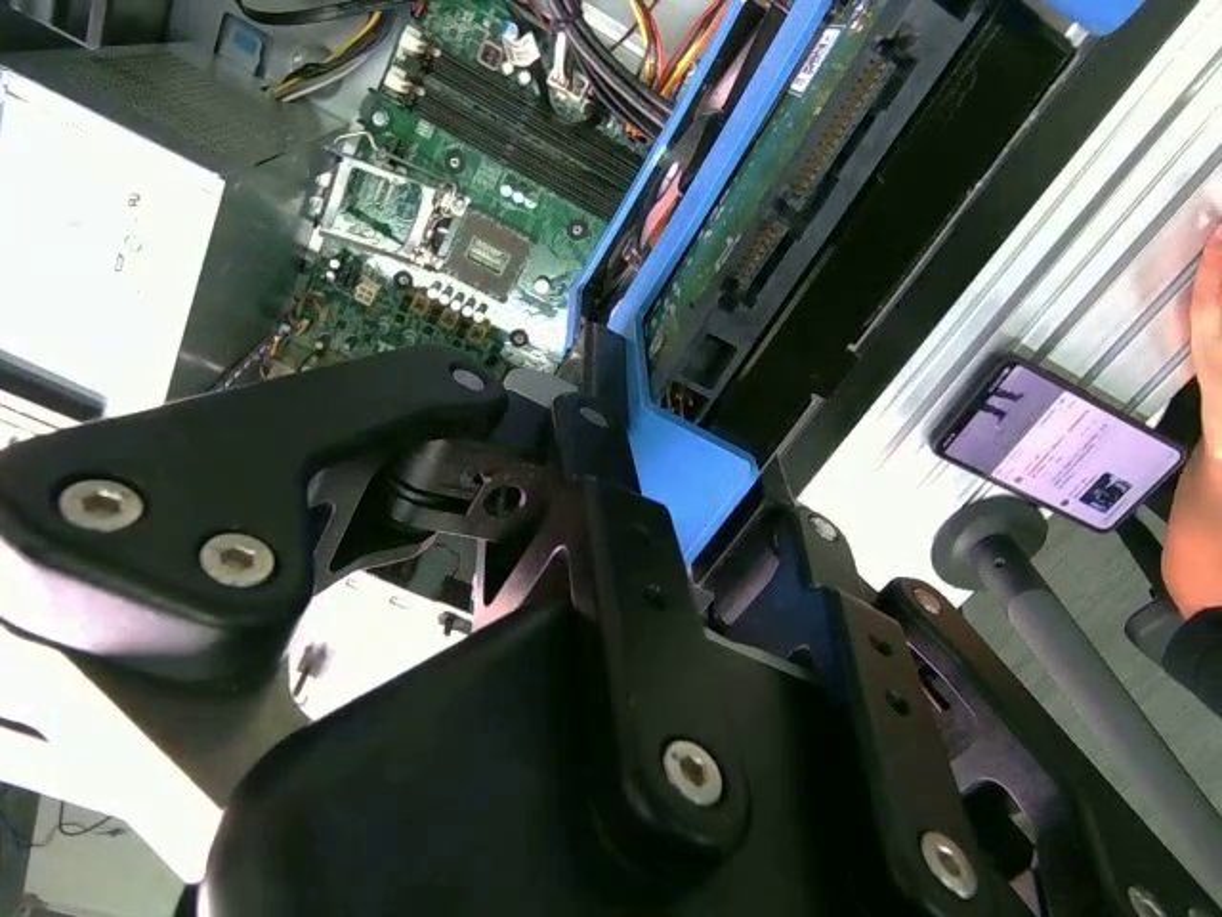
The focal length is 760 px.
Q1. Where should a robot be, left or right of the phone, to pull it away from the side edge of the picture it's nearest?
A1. left

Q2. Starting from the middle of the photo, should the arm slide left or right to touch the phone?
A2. right

